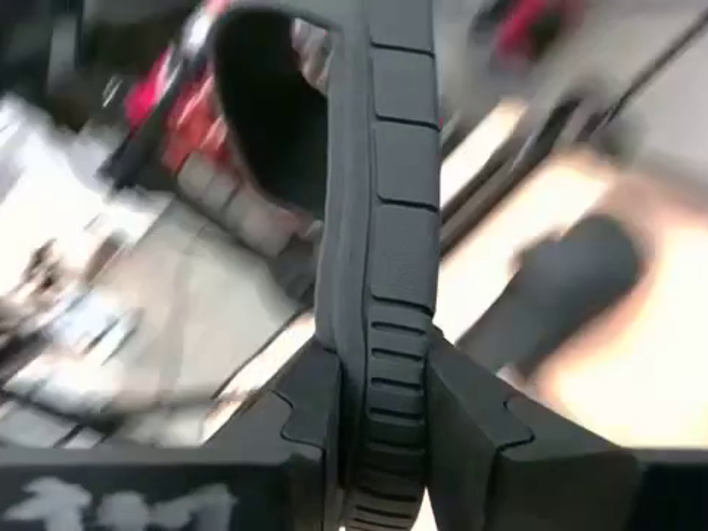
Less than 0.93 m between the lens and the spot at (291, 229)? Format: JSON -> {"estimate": true}
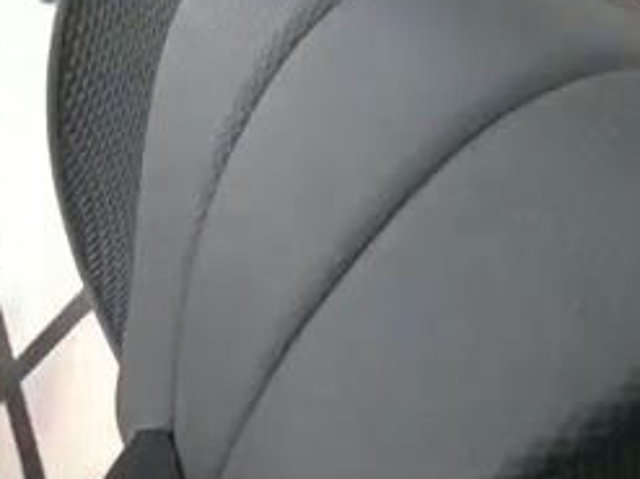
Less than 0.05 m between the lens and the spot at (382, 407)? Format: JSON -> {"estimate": false}
